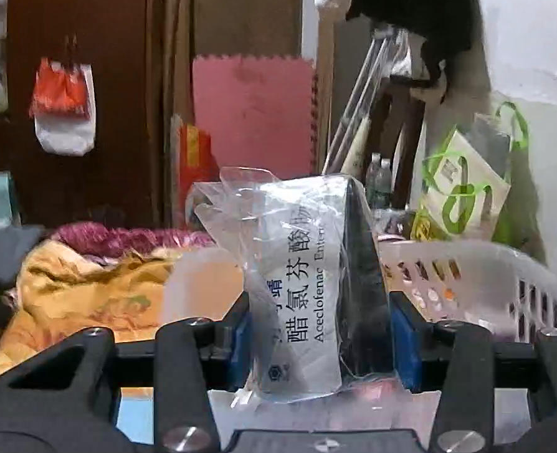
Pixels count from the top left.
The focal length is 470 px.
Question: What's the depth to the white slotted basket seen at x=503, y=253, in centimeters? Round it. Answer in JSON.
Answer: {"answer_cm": 37}

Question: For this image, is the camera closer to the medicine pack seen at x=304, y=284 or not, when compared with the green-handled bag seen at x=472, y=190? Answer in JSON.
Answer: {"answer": true}

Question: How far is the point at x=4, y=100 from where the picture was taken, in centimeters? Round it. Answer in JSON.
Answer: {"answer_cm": 217}

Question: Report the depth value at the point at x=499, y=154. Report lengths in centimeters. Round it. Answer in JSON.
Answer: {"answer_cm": 102}

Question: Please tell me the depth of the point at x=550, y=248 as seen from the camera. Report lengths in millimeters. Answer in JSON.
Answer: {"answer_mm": 968}

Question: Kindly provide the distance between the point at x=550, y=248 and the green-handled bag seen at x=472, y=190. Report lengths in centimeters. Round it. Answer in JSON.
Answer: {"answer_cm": 24}

